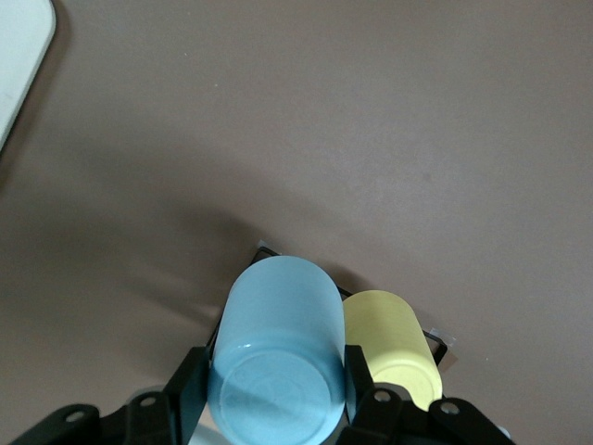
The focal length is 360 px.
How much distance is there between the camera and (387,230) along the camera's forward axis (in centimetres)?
37.2

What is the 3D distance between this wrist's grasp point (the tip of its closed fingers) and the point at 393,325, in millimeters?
125

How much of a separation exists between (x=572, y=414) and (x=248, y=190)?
1.494 feet

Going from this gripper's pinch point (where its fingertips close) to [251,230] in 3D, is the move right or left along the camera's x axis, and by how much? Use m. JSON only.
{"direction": "left", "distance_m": 0.038}

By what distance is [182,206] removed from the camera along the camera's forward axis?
1.178 feet

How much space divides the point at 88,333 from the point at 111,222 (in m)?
0.12

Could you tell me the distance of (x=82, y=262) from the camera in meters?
0.36

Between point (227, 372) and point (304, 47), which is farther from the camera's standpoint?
point (304, 47)

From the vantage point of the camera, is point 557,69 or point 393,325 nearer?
point 393,325

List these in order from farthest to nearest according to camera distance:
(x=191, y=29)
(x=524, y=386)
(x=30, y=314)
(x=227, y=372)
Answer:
(x=524, y=386) > (x=30, y=314) > (x=191, y=29) > (x=227, y=372)

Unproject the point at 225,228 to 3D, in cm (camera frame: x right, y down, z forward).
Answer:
(-7.5, 0.2, 36.4)

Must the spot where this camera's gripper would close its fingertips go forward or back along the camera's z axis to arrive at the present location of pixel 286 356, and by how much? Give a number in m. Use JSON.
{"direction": "back", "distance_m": 0.026}

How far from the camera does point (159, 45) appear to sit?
0.33m

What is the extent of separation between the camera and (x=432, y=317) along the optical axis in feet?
1.28

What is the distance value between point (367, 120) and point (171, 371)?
335 millimetres

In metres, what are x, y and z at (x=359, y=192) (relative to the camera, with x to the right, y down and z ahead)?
(0.060, -0.035, 0.364)

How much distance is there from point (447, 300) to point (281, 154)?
0.24m

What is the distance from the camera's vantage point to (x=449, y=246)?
37.8 cm

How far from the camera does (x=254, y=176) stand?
0.36 m

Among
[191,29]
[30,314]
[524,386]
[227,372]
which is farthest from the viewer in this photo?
[524,386]

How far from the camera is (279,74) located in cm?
34.1

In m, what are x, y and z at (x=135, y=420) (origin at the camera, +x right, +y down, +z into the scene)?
(-0.047, 0.056, 0.103)

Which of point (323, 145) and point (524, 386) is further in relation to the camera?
point (524, 386)

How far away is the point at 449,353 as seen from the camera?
15.73 inches

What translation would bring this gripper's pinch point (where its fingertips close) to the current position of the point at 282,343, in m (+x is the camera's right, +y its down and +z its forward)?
(0.004, -0.017, -0.025)

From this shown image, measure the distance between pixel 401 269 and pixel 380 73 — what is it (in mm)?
198

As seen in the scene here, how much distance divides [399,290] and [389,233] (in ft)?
0.21
